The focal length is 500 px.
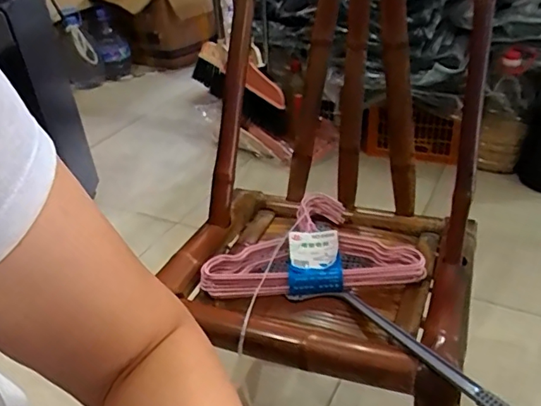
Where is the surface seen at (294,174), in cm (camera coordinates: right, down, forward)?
(4.0, -4.7, 83.6)

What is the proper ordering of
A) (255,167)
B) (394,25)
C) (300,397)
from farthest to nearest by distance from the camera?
(255,167) > (300,397) > (394,25)

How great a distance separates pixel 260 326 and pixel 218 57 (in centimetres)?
126.5

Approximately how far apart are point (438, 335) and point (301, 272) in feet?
0.606

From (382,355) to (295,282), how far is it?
5.86 inches

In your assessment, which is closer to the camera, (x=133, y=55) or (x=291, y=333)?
(x=291, y=333)

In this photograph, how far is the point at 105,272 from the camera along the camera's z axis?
0.880ft

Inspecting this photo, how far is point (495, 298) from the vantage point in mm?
1047

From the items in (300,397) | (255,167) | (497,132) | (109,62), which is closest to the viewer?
(300,397)

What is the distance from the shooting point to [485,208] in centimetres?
137.0

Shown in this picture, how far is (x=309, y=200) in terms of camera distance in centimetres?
81.0

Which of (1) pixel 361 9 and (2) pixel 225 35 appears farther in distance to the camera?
(2) pixel 225 35

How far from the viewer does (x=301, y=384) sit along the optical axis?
2.863ft

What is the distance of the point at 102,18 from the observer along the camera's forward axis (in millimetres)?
2484

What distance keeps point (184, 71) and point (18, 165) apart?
240.8cm

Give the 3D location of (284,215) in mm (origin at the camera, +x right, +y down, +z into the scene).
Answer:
(22, 21, 821)

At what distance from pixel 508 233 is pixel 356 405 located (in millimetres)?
720

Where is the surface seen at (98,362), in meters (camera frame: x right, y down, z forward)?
(-0.095, 0.088, 0.281)

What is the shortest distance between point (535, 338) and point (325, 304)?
21.61 inches

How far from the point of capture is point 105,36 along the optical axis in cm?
251.9

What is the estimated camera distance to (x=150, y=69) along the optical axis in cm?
261.4

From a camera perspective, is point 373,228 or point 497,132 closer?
point 373,228

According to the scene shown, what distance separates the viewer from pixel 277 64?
170.8 centimetres
